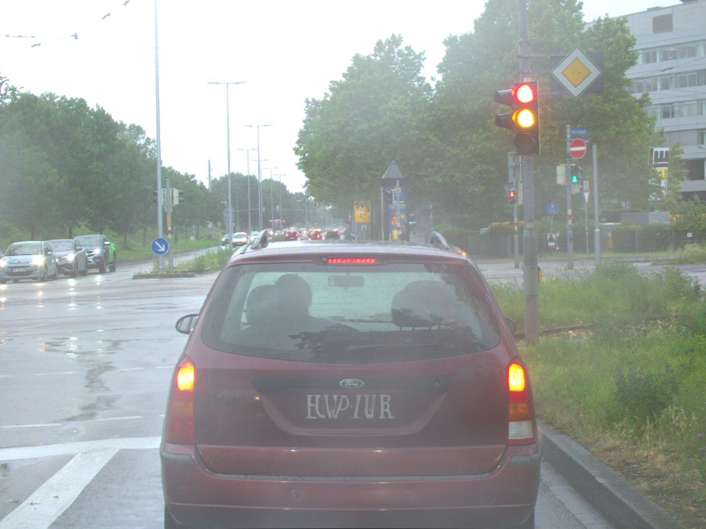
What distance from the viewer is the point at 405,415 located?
6044 mm

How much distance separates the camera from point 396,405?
6.08m

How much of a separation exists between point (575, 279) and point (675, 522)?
16741 mm

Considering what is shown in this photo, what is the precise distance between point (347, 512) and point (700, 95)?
2.62 m

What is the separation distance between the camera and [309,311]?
6.15 metres

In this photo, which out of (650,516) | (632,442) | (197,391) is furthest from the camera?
(632,442)

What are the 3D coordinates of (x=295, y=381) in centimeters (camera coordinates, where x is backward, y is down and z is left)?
(-611, 47, 23)

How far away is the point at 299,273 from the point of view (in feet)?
20.6

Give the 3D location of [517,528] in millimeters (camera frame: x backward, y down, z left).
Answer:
(-6137, 1063, -668)

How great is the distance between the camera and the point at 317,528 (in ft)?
19.8

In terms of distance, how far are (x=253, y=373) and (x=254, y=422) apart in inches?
7.7

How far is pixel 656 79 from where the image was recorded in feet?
23.6

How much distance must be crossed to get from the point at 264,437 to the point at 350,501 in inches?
16.7

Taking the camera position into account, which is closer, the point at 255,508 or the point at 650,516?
the point at 255,508

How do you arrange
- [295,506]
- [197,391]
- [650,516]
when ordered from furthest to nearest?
[650,516] → [197,391] → [295,506]

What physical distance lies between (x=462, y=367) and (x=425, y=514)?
1.97ft

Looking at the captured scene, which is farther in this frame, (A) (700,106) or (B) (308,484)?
(A) (700,106)

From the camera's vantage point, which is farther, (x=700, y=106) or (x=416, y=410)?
(x=700, y=106)

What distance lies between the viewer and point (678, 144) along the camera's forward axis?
7.20 metres

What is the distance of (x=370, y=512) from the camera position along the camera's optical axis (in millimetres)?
6030

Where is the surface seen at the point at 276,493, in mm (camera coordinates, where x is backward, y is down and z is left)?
(-6013, 903, 302)

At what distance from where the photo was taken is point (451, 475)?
6090 mm

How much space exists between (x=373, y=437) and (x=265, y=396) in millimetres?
465
